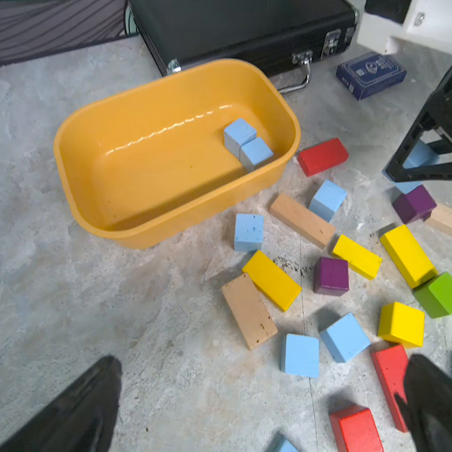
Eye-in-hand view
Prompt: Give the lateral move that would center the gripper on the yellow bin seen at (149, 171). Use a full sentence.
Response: To line the gripper up with the yellow bin seen at (149, 171), it needs to move 14 centimeters left.

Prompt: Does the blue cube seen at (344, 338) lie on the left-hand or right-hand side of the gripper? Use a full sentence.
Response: With the gripper as reference, the blue cube seen at (344, 338) sits to the right.

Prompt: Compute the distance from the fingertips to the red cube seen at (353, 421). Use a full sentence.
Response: The red cube seen at (353, 421) is located 19 centimeters from the end effector's fingertips.

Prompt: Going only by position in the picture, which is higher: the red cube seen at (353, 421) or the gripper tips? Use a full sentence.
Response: The gripper tips are higher in the picture.

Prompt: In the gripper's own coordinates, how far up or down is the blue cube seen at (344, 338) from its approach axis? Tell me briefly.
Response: It's 13 centimeters down in the gripper's frame.

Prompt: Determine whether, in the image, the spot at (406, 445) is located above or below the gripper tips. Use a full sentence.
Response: The spot at (406, 445) appears below the gripper tips in the image.

